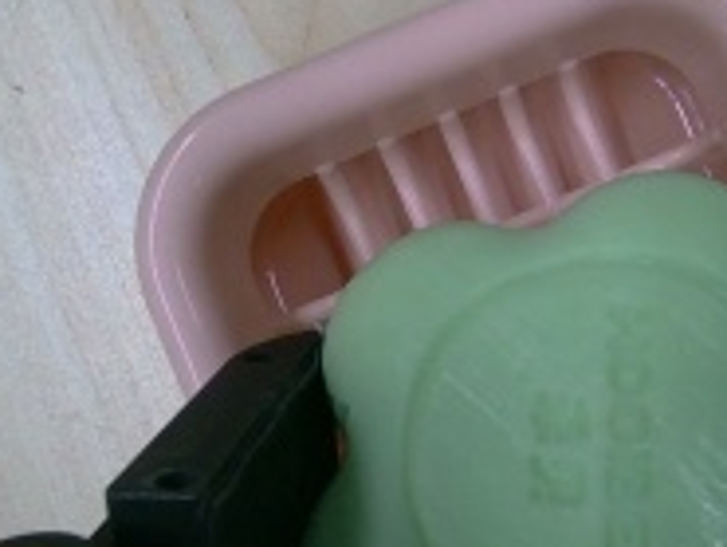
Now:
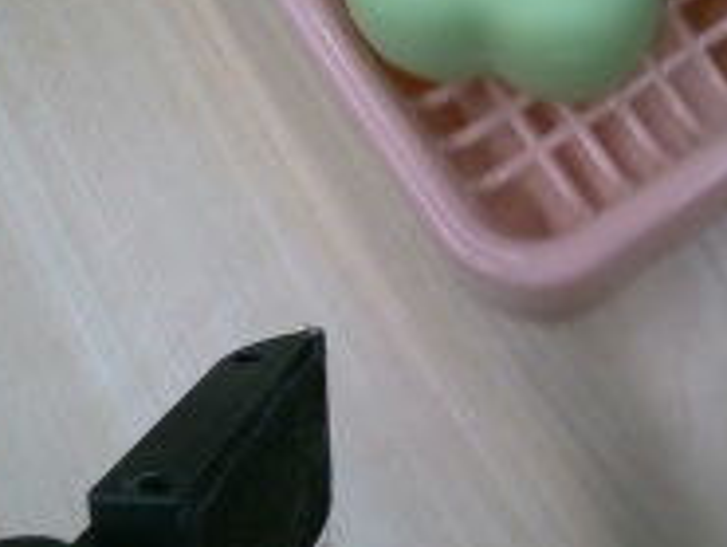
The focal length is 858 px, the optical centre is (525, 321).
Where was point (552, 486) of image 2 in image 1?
out of view
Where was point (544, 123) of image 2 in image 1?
out of view
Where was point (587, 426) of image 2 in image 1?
out of view
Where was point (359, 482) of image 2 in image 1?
out of view
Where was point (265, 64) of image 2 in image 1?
hidden
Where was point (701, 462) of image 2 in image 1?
out of view
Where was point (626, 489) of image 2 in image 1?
out of view
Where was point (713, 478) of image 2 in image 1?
out of view
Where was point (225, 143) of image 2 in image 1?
out of view
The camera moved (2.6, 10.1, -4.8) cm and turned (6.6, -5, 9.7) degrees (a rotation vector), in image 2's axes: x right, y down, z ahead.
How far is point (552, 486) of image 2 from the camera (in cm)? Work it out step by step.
In image 1: out of view, so can't triangulate
Estimated depth ≈ 16.9 cm
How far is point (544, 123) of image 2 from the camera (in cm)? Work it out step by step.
In image 1: out of view, so can't triangulate
Estimated depth ≈ 16.4 cm
